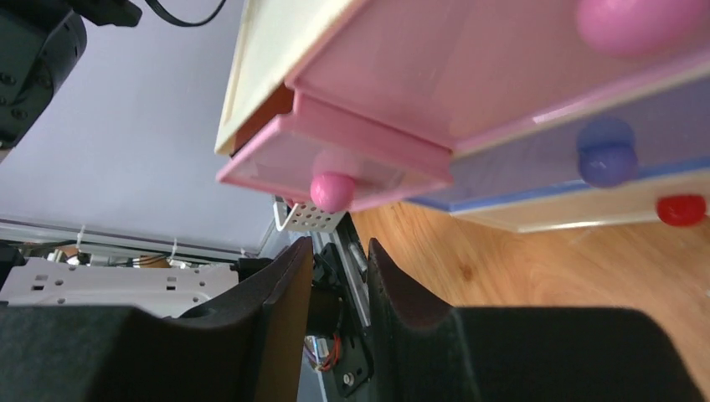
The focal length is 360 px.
Query: I'd like the distance from the camera to the spot at pixel (x=450, y=149).
Result: 14.3 cm
Query: Work out how far the round pink knob near (x=331, y=192) is from the purple knob near (x=606, y=156).
Result: 10.3 cm
Query: camera to the round pink knob near (x=331, y=192) distance pls
Result: 14.5 cm
Query: Say the depth of the red knob near (x=680, y=209).
Result: 17.0 cm
Query: As seen in the photo, which lies farther from the camera: the purple knob near (x=606, y=156) or the spot at pixel (x=57, y=166)?
Result: The spot at pixel (x=57, y=166)
Query: Compare the depth of the spot at pixel (x=329, y=239) and the spot at pixel (x=503, y=46); which is closer to the camera?
Result: The spot at pixel (x=503, y=46)
Query: Of the two, the spot at pixel (x=397, y=255) and the spot at pixel (x=344, y=146), which one is farther back?
Result: The spot at pixel (x=397, y=255)
